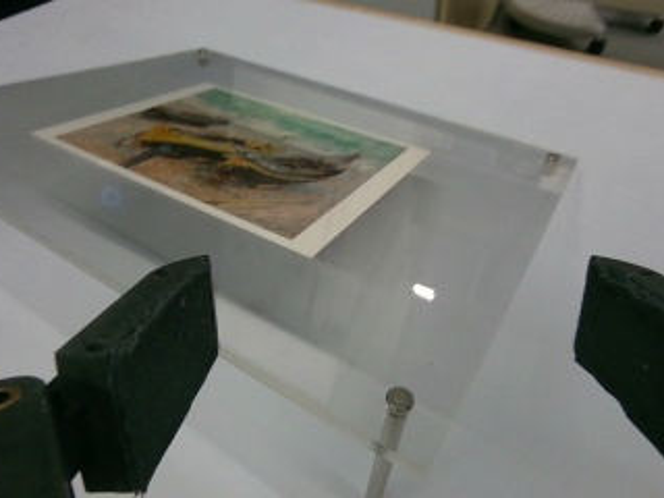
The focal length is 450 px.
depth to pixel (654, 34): 162.2 cm.
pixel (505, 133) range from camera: 31.2 cm.
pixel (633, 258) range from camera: 23.2 cm.
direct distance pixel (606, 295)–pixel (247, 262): 19.1 cm.
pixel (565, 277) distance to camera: 22.7 cm.
